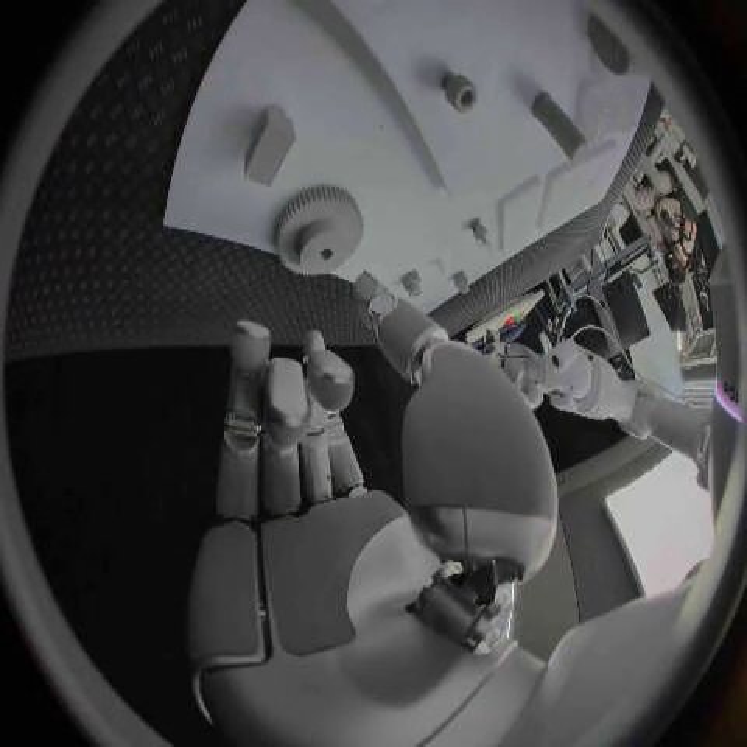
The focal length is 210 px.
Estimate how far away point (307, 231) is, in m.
0.111
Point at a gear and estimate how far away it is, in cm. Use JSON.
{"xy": [318, 229], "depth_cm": 11.0}
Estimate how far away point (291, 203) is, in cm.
10.2
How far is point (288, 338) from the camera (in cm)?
26.2
